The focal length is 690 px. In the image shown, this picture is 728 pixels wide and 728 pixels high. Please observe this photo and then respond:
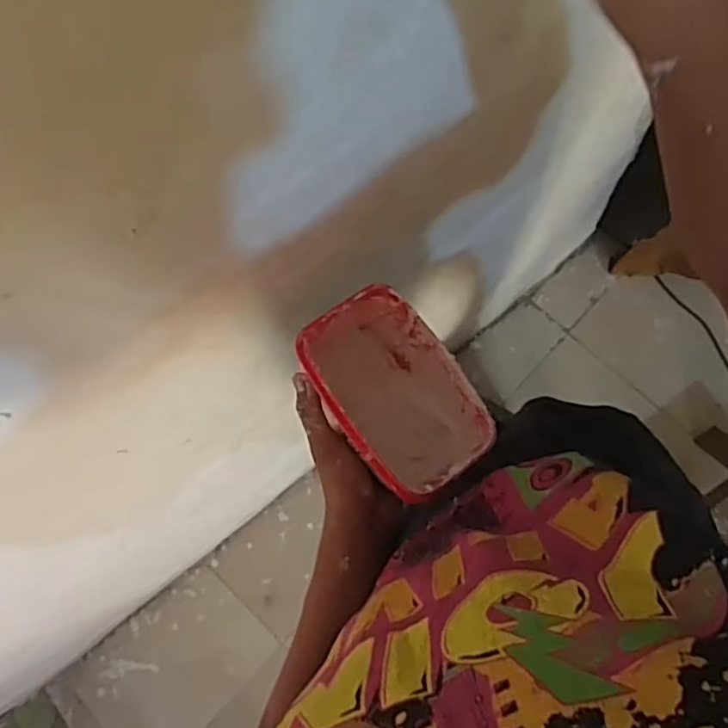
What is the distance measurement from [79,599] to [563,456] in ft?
5.734

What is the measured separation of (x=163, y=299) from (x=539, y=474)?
288 mm

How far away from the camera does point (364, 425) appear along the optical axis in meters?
0.595

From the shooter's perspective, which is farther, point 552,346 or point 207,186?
point 552,346

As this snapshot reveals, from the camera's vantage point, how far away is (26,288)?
368mm

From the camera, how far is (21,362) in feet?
1.374

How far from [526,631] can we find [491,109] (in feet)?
1.555

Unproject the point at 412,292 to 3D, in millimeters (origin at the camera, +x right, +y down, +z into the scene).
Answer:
(67, -99, 944)

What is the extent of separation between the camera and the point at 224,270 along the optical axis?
50.2 cm

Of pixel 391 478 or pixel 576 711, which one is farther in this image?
pixel 391 478

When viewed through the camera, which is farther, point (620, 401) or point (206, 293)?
point (620, 401)

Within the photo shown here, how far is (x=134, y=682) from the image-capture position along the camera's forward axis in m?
1.996

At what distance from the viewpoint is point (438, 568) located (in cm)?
42.6

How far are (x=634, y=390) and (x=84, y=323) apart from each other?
1618mm

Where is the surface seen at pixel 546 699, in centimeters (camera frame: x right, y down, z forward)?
(7.1, 13.0, 26.6)

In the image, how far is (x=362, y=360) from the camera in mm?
608

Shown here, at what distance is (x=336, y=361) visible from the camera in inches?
23.97

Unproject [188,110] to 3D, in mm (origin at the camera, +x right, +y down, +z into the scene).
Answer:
(-84, -121, 326)

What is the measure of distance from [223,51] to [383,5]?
10.7 cm

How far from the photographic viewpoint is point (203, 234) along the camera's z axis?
17.47 inches

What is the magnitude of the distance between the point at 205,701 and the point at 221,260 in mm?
1835

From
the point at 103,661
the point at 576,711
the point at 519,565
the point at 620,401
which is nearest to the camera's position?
the point at 576,711

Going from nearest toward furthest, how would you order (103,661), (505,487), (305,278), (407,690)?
(407,690)
(505,487)
(305,278)
(103,661)
